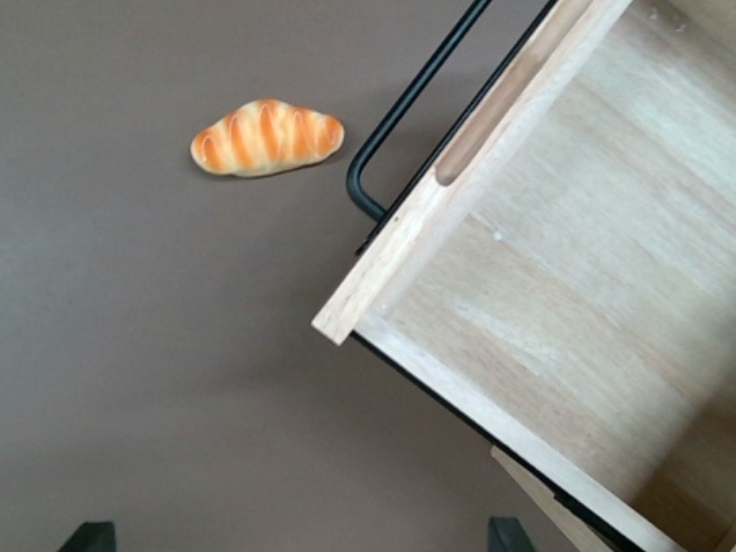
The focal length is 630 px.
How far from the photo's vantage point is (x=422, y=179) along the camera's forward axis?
0.940 ft

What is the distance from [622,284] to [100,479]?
0.47 metres

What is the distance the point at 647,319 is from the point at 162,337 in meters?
0.40

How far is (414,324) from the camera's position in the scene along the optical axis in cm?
37.4

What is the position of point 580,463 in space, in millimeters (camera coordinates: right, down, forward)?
(127, 112, 378)

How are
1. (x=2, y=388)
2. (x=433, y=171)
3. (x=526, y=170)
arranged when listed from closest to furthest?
(x=433, y=171) → (x=526, y=170) → (x=2, y=388)

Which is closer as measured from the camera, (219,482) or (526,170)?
(526,170)

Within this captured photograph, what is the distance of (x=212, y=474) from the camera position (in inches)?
22.51

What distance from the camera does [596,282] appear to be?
1.263ft

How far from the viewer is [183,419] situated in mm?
571

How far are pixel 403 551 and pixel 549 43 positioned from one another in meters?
0.46

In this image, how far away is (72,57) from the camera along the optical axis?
0.57 metres

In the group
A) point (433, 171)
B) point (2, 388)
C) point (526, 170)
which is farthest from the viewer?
point (2, 388)

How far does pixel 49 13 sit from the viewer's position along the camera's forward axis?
1.868 feet

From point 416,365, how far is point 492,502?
343 millimetres

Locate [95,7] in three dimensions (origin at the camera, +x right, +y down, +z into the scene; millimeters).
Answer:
(-249, -245, 573)

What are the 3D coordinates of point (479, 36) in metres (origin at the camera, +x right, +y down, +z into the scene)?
(0.103, -0.222, 0.597)

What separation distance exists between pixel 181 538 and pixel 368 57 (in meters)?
0.48

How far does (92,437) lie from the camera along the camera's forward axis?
56.5 cm

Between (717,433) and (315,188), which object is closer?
(717,433)

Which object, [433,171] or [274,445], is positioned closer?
[433,171]

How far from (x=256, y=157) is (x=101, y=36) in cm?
18.6

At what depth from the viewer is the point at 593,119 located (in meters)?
0.39
